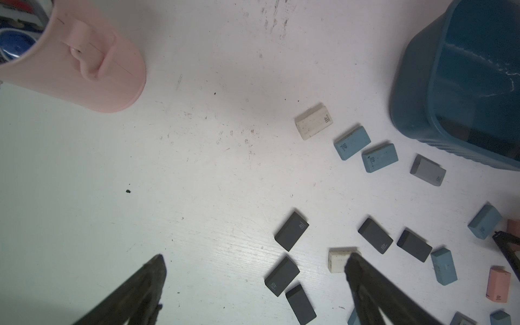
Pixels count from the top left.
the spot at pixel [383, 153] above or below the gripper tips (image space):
Above.
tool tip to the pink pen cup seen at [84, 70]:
0.184 m.
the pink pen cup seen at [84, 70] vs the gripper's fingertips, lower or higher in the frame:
Higher.
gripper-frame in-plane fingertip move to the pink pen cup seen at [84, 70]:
0.135 m to the left and 0.083 m up.
